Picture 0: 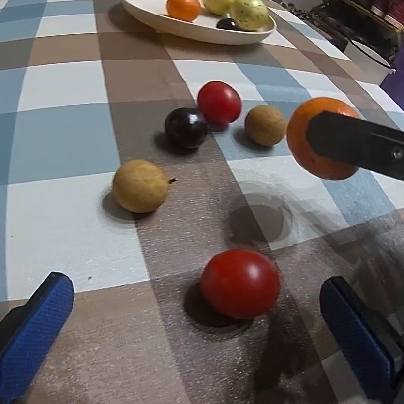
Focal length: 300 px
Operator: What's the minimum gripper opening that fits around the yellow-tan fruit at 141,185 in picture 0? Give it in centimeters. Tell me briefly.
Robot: I'd estimate 2.7 cm.
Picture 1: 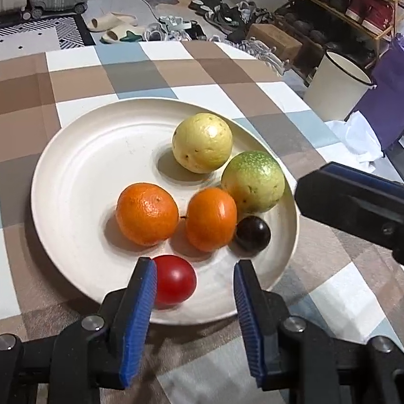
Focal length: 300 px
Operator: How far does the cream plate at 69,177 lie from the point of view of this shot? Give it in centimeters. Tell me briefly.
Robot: Estimated at 20.7 cm.
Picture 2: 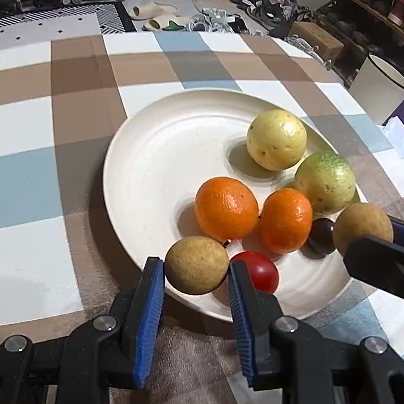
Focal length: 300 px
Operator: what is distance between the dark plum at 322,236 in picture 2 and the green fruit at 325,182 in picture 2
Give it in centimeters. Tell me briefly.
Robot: 3.8 cm or so.
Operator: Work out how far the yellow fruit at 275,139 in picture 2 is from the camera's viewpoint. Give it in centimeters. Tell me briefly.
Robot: The camera is 20.7 cm from the yellow fruit at 275,139 in picture 2.
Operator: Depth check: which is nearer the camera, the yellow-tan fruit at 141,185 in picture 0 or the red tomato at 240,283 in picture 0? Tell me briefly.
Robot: The red tomato is closer to the camera.
